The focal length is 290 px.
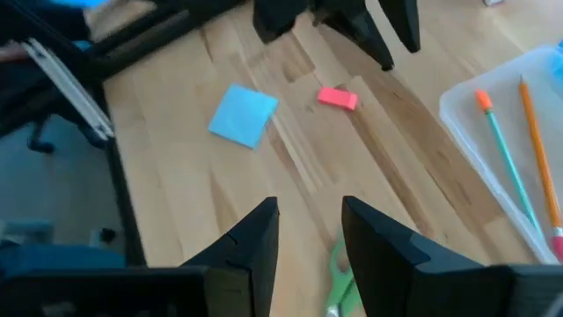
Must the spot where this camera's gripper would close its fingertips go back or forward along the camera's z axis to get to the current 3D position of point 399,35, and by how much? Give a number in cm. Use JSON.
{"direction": "forward", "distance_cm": 13.7}

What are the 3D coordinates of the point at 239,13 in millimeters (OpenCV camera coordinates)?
(-75, -236, 460)

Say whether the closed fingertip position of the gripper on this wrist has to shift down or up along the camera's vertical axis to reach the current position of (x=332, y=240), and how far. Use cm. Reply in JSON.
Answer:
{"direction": "down", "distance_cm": 7.3}

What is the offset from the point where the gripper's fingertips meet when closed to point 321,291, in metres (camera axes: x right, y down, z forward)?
(0.028, 0.125, 0.204)

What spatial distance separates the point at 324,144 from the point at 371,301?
0.950ft

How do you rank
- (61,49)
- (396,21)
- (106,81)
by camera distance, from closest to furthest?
1. (396,21)
2. (61,49)
3. (106,81)

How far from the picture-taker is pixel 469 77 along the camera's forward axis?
0.346m

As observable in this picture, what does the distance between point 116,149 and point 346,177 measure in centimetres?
34.4

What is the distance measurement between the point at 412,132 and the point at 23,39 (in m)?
0.516

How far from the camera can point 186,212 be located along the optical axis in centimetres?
37.6

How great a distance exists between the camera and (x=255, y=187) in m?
0.366

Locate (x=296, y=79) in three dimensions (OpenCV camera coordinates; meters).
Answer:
(0.014, -0.112, 0.399)

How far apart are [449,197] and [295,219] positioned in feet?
0.567

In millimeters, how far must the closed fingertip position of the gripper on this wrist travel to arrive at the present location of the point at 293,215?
240

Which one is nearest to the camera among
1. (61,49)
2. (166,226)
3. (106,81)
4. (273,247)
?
(273,247)

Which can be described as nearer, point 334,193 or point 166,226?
point 334,193

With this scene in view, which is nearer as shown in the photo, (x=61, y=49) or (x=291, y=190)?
(x=291, y=190)

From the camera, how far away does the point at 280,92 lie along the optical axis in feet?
1.308

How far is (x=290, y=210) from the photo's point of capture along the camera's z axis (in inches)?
13.65

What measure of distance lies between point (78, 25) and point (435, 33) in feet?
1.873

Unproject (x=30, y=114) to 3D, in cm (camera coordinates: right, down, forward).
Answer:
(-43.6, -7.9, 48.4)

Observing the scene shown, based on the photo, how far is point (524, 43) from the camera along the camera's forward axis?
1.127 ft

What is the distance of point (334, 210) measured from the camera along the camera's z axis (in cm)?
33.5

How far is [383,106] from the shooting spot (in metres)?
0.360

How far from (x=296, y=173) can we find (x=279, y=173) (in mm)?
23

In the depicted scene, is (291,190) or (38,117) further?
(38,117)

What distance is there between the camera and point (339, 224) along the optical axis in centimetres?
33.0
